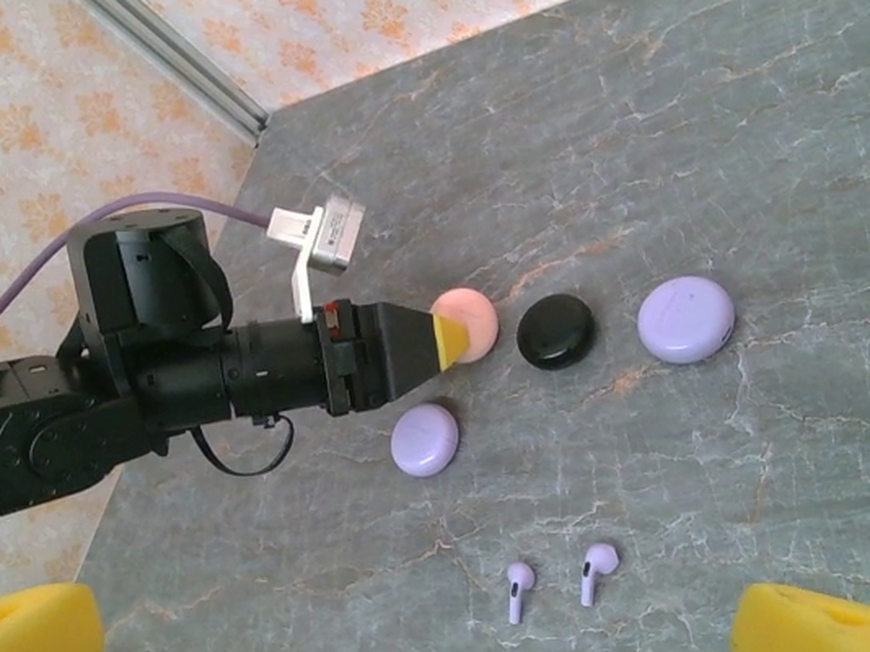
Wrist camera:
Operator: If a robot asked for the rightmost of the earbud located at (600, 558) and the purple disc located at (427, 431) picked the earbud located at (600, 558), did it make a mistake?
Robot: no
Operator: Pick the item nearer the photo's right edge: the purple disc or the earbud located at (600, 558)?
Robot: the earbud
